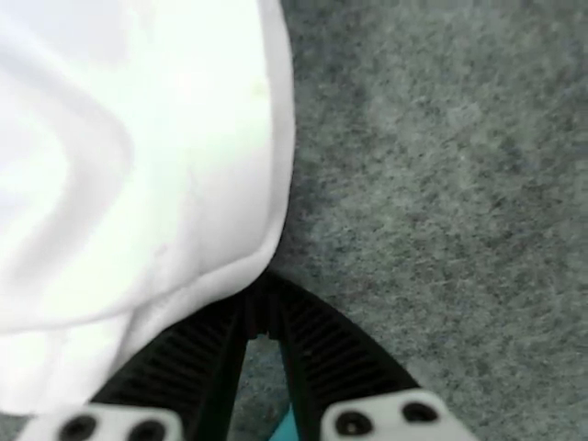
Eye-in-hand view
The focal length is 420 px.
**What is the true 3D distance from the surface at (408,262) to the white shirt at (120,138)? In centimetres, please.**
8.5 centimeters

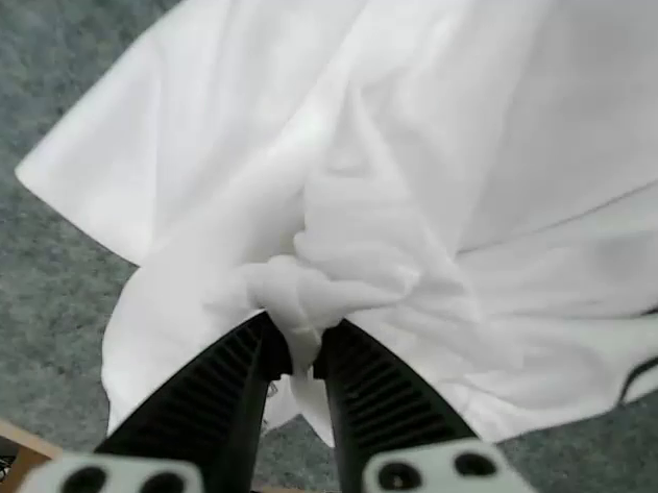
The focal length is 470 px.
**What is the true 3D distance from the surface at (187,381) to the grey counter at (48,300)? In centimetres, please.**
10.3 centimeters

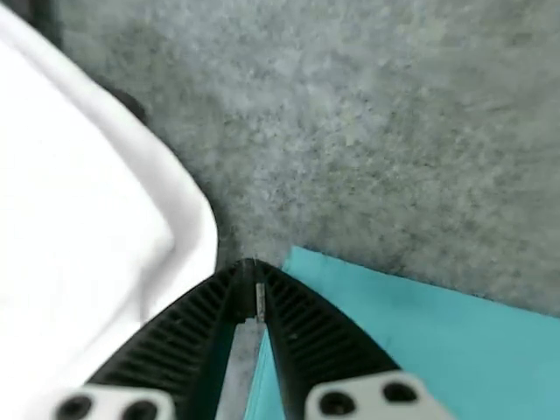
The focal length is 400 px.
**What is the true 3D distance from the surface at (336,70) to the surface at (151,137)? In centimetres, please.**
6.0 centimeters

